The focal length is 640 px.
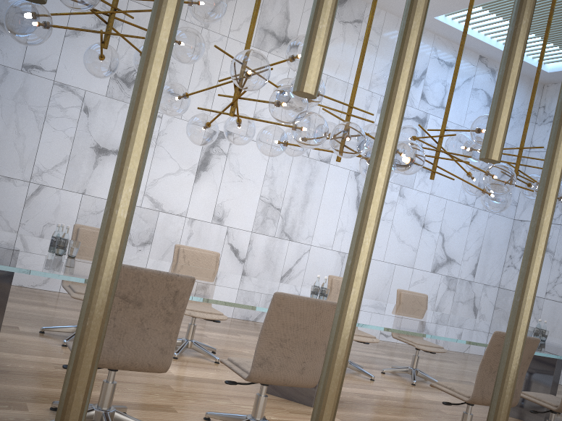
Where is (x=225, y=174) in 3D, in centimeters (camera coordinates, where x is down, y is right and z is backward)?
(-49, -76, -886)

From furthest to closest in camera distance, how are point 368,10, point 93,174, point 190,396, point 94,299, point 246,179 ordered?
1. point 368,10
2. point 246,179
3. point 93,174
4. point 190,396
5. point 94,299

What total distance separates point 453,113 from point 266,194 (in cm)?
367

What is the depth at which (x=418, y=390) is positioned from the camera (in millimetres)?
6928

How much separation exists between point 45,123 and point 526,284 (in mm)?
7762

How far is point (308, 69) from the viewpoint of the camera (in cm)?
58

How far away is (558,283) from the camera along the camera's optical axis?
1035cm

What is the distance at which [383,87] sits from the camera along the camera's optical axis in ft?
32.6

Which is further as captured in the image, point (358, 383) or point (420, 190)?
point (420, 190)

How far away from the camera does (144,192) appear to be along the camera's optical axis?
8.37 m

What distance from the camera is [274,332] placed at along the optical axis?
12.6ft

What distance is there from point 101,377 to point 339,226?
220 inches

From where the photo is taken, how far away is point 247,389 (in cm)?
533

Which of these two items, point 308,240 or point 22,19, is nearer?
point 22,19

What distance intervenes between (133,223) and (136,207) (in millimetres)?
209

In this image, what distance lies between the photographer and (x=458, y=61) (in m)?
6.07

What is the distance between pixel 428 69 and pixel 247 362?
24.3 feet

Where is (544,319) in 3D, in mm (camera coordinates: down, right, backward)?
(1783, 4320, -10413)

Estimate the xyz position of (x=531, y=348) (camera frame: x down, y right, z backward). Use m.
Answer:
(1.05, 1.90, -4.82)

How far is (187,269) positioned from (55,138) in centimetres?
319

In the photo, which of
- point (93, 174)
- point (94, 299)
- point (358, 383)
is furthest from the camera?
point (93, 174)

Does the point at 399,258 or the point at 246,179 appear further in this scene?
the point at 399,258

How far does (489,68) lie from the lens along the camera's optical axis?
1090 centimetres
